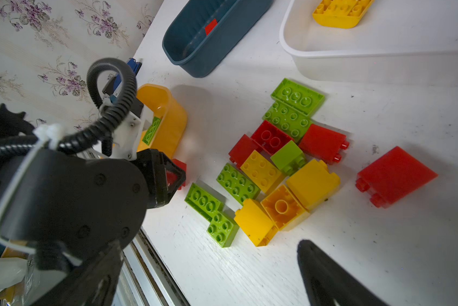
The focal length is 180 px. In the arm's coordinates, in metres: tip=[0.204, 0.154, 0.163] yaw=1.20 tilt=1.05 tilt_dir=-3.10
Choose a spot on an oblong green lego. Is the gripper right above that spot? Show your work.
Oblong green lego: at (235, 182)
Where the gripper would land: (283, 243)
Gap right in the image ≈ -0.051 m
Gap up in the image ≈ 0.073 m
Image right, in the arm's axes = (cos(yaw), sin(yaw)) = (cos(1.20), sin(1.20)) = (0.362, 0.932)
Image up, in the arm's axes = (-sin(yaw), cos(yaw)) = (-0.932, 0.362)
Move = gap right · image right + gap up · image up = -0.051 · (0.362, 0.932) + 0.073 · (-0.932, 0.362) = (-0.086, -0.021) m
New position = tip + move = (0.204, 0.154) + (-0.086, -0.021) = (0.118, 0.133) m
Distance to move = √((-0.086)² + (-0.021)²) = 0.089 m
Lined up (within 0.02 m)? 0.089 ≥ 0.02, so no
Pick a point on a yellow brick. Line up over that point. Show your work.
Yellow brick: at (262, 172)
Where the gripper would land: (283, 243)
Gap right in the image ≈ -0.007 m
Gap up in the image ≈ 0.077 m
Image right, in the arm's axes = (cos(yaw), sin(yaw)) = (cos(1.20), sin(1.20)) = (0.362, 0.932)
Image up, in the arm's axes = (-sin(yaw), cos(yaw)) = (-0.932, 0.362)
Move = gap right · image right + gap up · image up = -0.007 · (0.362, 0.932) + 0.077 · (-0.932, 0.362) = (-0.074, 0.021) m
New position = tip + move = (0.204, 0.154) + (-0.074, 0.021) = (0.130, 0.175) m
Distance to move = √((-0.074)² + 0.021²) = 0.077 m
Already lined up (within 0.02 m)? 0.077 ≥ 0.02, so no
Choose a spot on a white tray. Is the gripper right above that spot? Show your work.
White tray: at (405, 15)
Where the gripper would land: (283, 243)
Gap right in the image ≈ 0.180 m
Gap up in the image ≈ 0.226 m
Image right, in the arm's axes = (cos(yaw), sin(yaw)) = (cos(1.20), sin(1.20)) = (0.362, 0.932)
Image up, in the arm's axes = (-sin(yaw), cos(yaw)) = (-0.932, 0.362)
Move = gap right · image right + gap up · image up = 0.180 · (0.362, 0.932) + 0.226 · (-0.932, 0.362) = (-0.145, 0.250) m
New position = tip + move = (0.204, 0.154) + (-0.145, 0.250) = (0.059, 0.404) m
Distance to move = √((-0.145)² + 0.250²) = 0.289 m
Lined up (within 0.02 m)? 0.289 ≥ 0.02, so no
